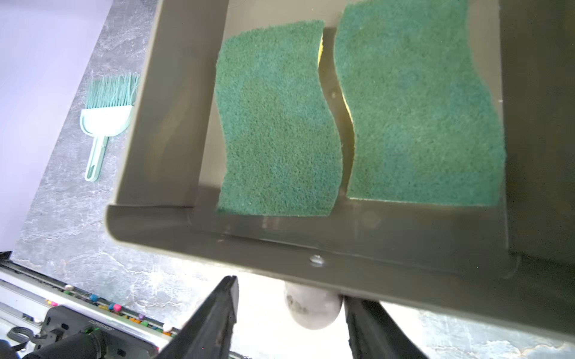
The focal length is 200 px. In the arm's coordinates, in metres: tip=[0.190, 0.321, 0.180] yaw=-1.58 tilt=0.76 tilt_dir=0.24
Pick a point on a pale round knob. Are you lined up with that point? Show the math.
Pale round knob: at (311, 310)
Spot straight below the gripper: (289, 290)
Gap right in the picture: about 0.011 m
Gap up in the picture: about -0.006 m
Picture right, in the arm's axes = (cos(yaw), sin(yaw)) = (cos(-1.58), sin(-1.58)) = (-0.009, -1.000)
Picture up, in the arm's axes = (-sin(yaw), cos(yaw)) = (1.000, -0.009)
Move = gap right * picture right + gap up * picture up = 0.011 * (-0.009, -1.000) + (-0.006) * (1.000, -0.009) = (-0.006, -0.011) m
Target = tip + move = (0.190, 0.321) + (-0.006, -0.011) = (0.184, 0.310) m
Length of the move = sqrt((-0.006)^2 + (-0.011)^2) = 0.013 m
Lined up (within 0.02 m)? 0.013 < 0.02, so yes
